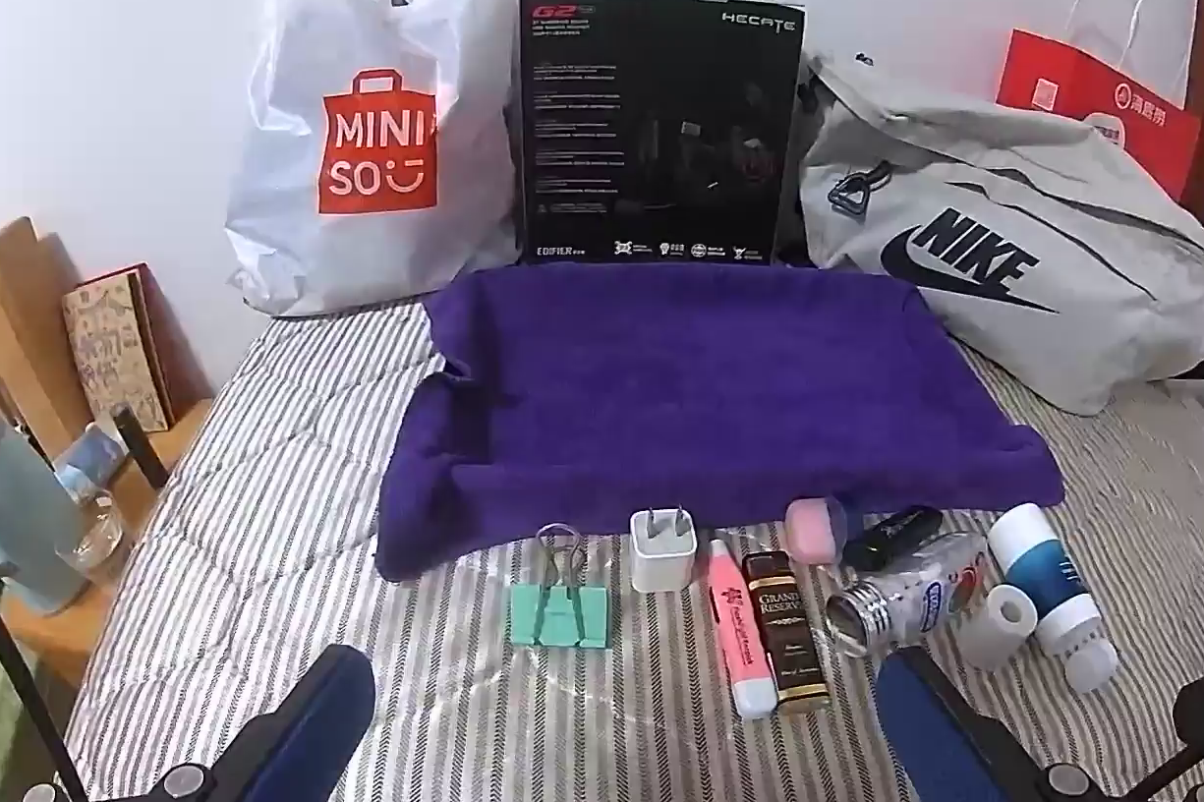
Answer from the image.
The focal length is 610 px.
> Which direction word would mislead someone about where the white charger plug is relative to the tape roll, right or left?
Right
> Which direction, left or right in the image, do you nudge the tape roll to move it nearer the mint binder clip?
Left
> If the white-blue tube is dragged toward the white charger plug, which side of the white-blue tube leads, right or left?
Left
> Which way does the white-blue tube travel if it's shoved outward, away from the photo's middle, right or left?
Right
